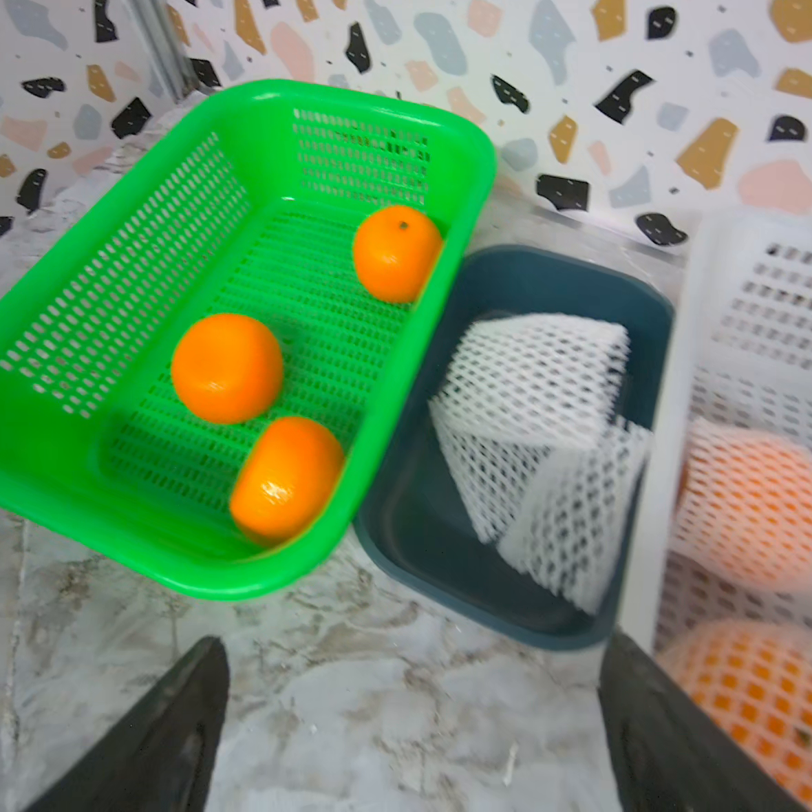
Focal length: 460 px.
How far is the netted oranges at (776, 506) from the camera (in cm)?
23.8
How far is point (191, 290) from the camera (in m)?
0.408
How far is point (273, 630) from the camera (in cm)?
28.7
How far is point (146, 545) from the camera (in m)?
0.219
